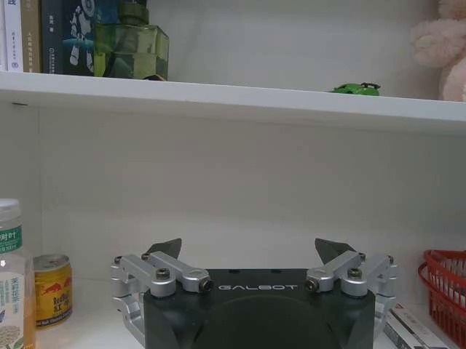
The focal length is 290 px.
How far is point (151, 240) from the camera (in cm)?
55.1
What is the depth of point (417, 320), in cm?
46.6
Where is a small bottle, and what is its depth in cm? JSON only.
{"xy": [17, 267], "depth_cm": 33.8}
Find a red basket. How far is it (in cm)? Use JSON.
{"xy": [444, 276], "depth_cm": 45.9}
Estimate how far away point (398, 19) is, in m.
0.485
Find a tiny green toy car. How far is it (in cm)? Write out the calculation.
Pixel: (365, 89)
Edges: (338, 87), (378, 90)
Size in the image = √((378 - 338)² + (90 - 87)²) = 40 px
True size ≈ 4.5 cm
Depth = focal length · true size / size in the image = 290 · 4.5 / 40 = 32.6 cm
